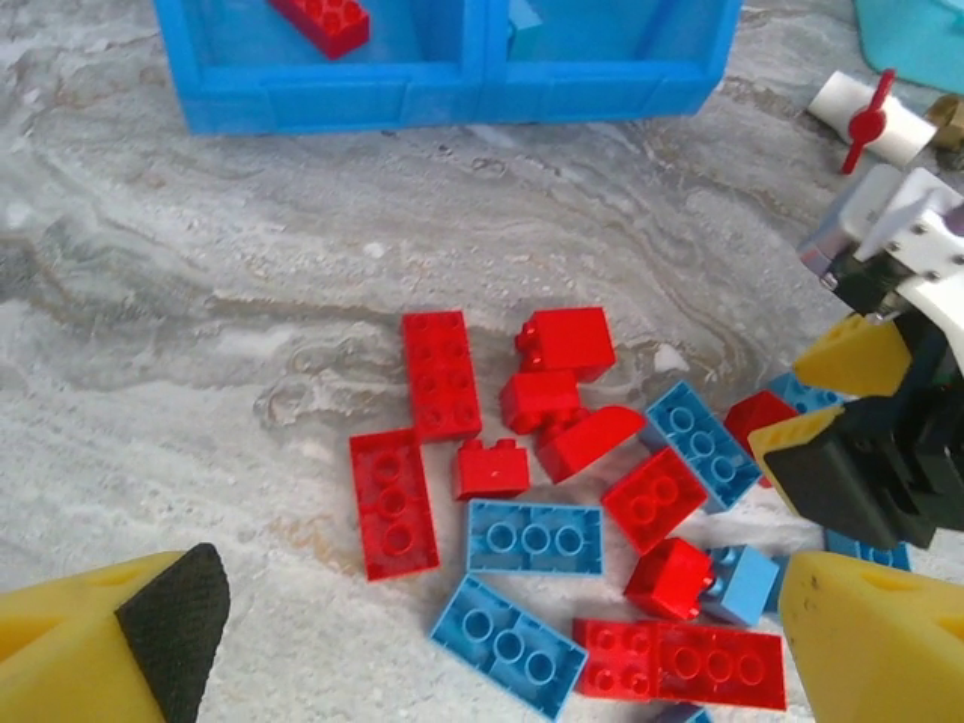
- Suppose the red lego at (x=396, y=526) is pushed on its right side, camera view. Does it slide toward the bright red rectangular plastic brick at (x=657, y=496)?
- no
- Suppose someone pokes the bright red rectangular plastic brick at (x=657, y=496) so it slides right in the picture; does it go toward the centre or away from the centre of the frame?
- away from the centre
